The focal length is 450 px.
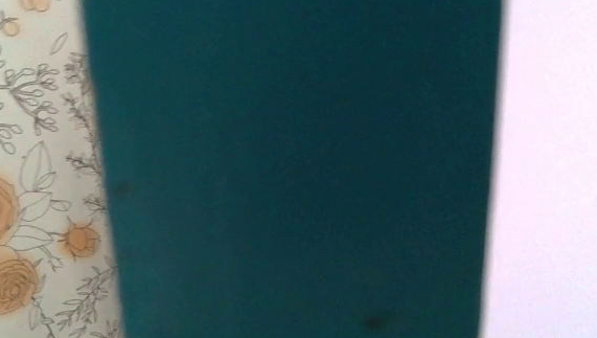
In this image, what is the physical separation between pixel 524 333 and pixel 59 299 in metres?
0.504

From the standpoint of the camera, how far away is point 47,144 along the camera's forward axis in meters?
0.225

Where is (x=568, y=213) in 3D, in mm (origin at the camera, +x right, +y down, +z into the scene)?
(275, 46, 460)

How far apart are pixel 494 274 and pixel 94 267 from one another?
1.475 feet

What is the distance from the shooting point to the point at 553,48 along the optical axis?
0.419 m

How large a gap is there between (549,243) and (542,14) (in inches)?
9.34

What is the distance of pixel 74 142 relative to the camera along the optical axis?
0.771ft

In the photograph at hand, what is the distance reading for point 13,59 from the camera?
0.688ft

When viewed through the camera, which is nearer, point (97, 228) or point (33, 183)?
point (33, 183)

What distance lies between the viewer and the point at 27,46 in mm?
214

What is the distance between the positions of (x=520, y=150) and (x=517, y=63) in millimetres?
91

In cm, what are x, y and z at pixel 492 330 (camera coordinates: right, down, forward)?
(23.8, 19.6, 55.8)

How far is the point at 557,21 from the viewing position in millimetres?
411

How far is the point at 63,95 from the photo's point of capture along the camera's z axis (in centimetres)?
22.8

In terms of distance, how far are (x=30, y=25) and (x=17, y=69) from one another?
0.023 metres

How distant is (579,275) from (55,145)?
49.9 cm

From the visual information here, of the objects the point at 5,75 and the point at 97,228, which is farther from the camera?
the point at 97,228

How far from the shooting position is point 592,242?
1.490 feet

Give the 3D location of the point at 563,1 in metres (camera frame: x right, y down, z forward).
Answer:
(0.243, -0.154, 0.403)

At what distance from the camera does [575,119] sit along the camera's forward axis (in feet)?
1.405
